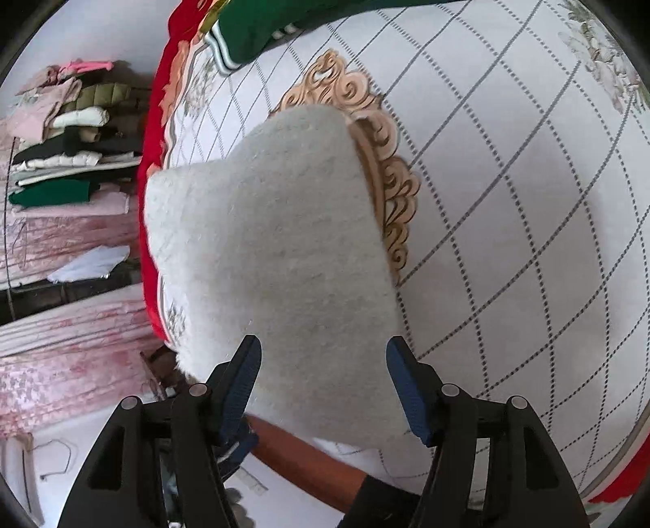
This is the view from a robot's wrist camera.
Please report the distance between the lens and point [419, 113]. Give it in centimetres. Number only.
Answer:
15.6
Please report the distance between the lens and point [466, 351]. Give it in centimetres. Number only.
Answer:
17.8
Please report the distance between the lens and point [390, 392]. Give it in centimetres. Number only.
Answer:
20.3
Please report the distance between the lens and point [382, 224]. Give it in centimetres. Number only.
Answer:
20.2
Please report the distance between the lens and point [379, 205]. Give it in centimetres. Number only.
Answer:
20.0
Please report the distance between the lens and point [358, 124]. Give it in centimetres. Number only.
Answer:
19.0
